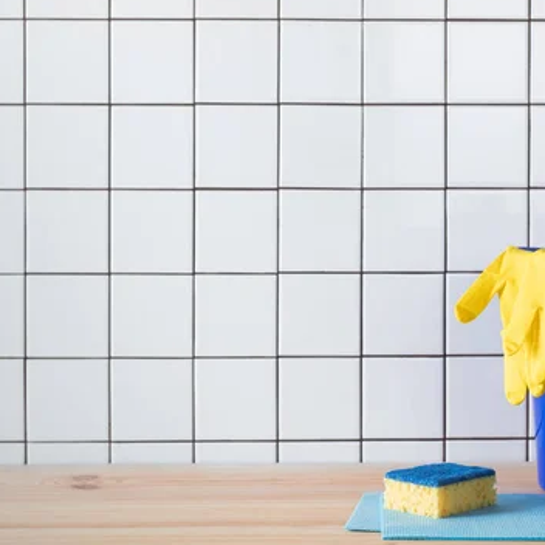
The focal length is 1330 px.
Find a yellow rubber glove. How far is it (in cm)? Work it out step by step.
Pixel: (507, 294)
Endpoints: (496, 257), (514, 403)
Span in pixels = sqrt((514 - 496)**2 + (403 - 257)**2) = 147 px
Actual span ~ 15.9 cm
Depth = focal length * actual span / span in pixels = 1330 * 15.9 / 147 = 143.9 cm
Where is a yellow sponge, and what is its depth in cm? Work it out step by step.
Pixel: (440, 490)
Endpoints: (386, 491), (494, 486)
Span in pixels = sqrt((494 - 386)**2 + (491 - 486)**2) = 108 px
Actual span ~ 10.5 cm
Depth = focal length * actual span / span in pixels = 1330 * 10.5 / 108 = 129.3 cm
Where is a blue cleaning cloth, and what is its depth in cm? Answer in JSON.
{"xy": [483, 521], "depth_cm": 126.7}
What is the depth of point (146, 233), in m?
1.627
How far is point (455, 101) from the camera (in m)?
1.633
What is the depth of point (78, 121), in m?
1.625
